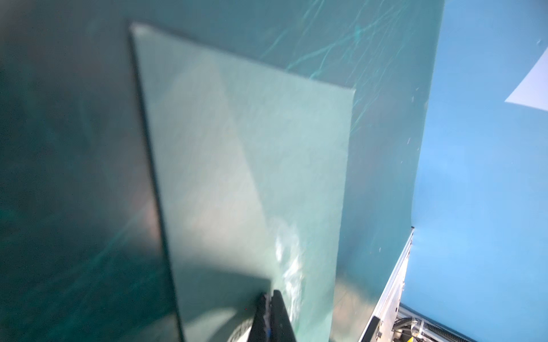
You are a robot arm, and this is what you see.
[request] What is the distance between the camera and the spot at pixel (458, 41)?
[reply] 233 millimeters
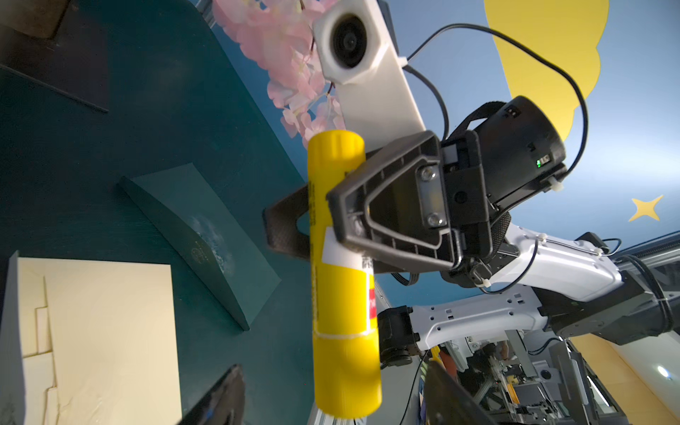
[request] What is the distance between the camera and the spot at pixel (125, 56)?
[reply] 325 millimeters
